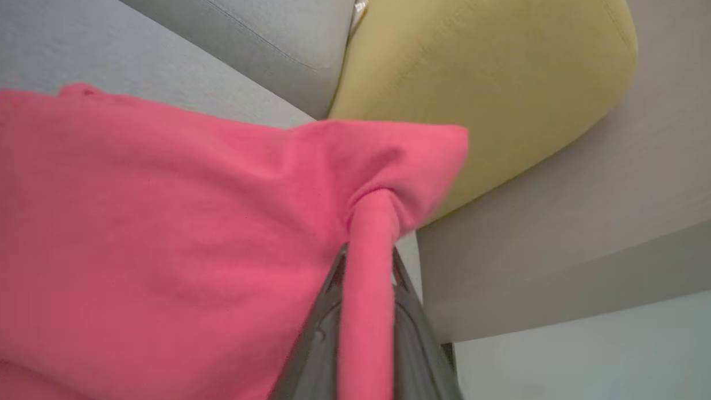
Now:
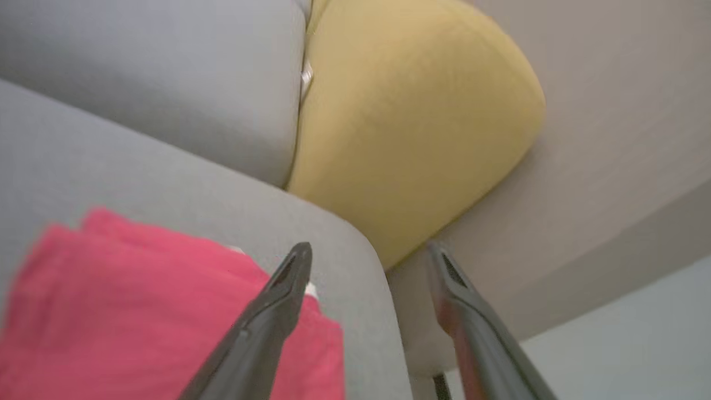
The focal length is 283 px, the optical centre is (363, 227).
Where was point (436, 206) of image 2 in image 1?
[483, 165]
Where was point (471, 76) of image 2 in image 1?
[559, 9]
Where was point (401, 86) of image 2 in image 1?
[473, 11]
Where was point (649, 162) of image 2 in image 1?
out of view
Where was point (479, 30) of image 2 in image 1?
out of view
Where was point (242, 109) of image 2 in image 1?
[289, 29]
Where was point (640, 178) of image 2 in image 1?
out of view
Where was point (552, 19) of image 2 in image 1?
out of view
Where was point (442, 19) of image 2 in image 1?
out of view
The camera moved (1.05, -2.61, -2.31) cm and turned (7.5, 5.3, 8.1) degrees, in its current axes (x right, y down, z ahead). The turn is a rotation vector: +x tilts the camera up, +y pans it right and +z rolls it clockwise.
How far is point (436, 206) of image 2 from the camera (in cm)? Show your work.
Match in image 1: (483, 165)
Lens distortion: small
Corrected for the turn = (483, 165) rotated by (-7.5, -5.3, -8.1) degrees = (444, 191)
Shift in y = 191 - 206 = -15 px
Pixels from centre = 191 - 227 = -36 px
Depth = (focal length * move down - pixels from centre * move ahead) / shift = (283 * (-2.61) - (-36) * (-2.31)) / (-15) = (-738.63 - 83.16) / (-15) = -821.79 / (-15) = 54.8 cm
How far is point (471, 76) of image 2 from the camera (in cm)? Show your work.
Match in image 1: (559, 9)
Lens distortion: too large to triangulate
Depth ~ 37.9 cm
